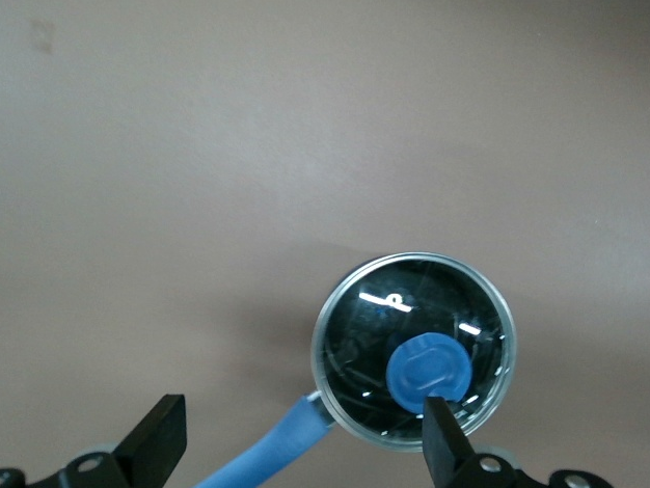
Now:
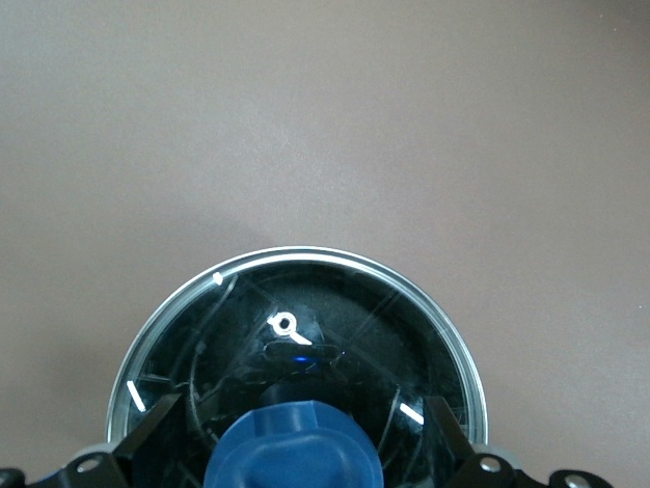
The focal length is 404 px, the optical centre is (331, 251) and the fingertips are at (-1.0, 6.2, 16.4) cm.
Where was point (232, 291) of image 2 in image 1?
[359, 290]
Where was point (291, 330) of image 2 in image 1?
[398, 302]
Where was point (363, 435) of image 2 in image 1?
[457, 342]
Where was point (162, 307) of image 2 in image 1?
[324, 310]
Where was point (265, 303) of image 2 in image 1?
[379, 292]
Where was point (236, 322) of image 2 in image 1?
[367, 306]
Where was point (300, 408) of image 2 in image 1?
[423, 337]
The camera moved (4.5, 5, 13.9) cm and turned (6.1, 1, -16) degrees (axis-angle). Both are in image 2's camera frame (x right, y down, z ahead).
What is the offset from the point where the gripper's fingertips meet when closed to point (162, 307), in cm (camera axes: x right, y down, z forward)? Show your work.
Match in image 1: (324, 310)
Lens distortion: small
Without the rotation = (324, 310) rotated by (-6.1, -1, 16) degrees = (294, 349)
Shift in x = 294 - 162 = 132 px
Pixels from centre = 294 - 331 = -37 px
Depth = (focal length * move right - pixels from centre * move ahead) / shift = (404 * 4.5 - (-37) * 13.9) / 132 = (1818 - (-514.3)) / 132 = 2332.3 / 132 = 17.7 cm
Right of the camera = (x - centre x) * depth / focal length = (162 - 331) * 17.7 / 404 = -7.4 cm
Down from the camera = (y - centre y) * depth / focal length = (307 - 251) * 17.7 / 404 = 2.5 cm
Offset = (right, down, depth) - fingertips = (-7.4, 2.5, 17.7) - (-1.0, 6.2, 16.4) = (-6.4, -3.7, 1.3) cm
If I closed now, would that point be between the fingertips? no
